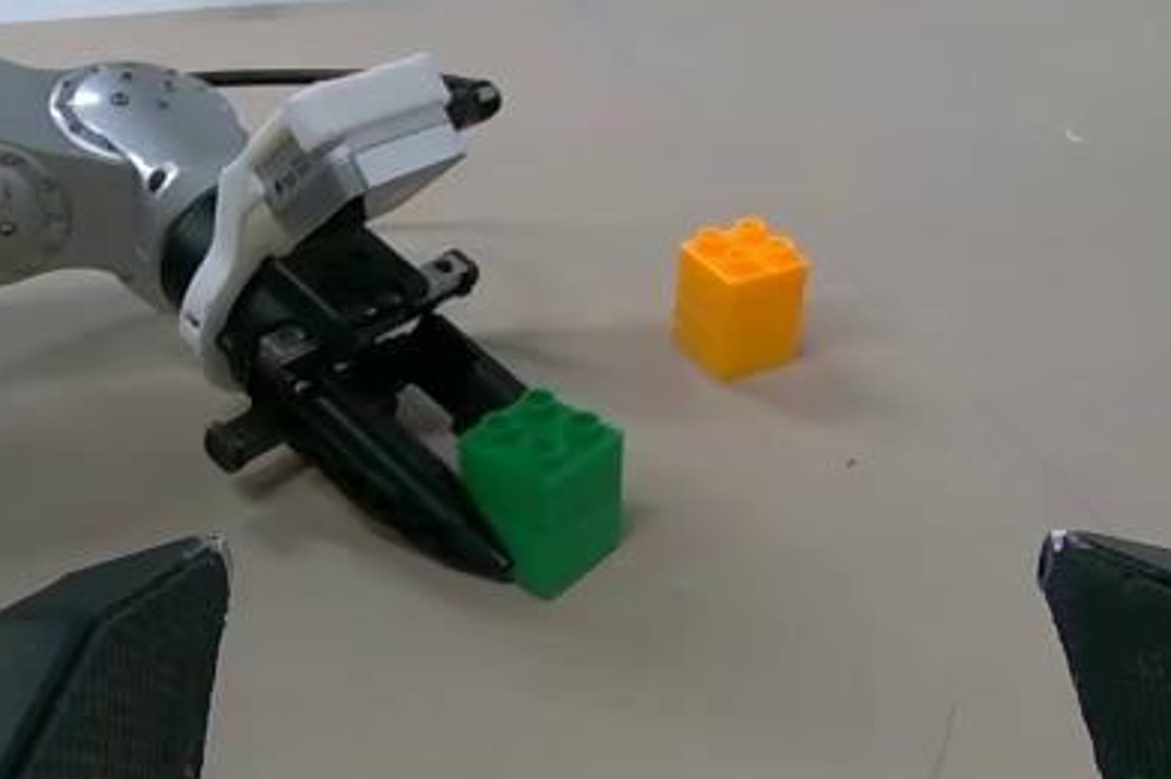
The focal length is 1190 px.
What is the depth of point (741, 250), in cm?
38.2
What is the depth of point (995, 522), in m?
0.331
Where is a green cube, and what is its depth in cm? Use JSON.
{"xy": [543, 492], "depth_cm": 29.0}
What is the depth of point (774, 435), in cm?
36.2
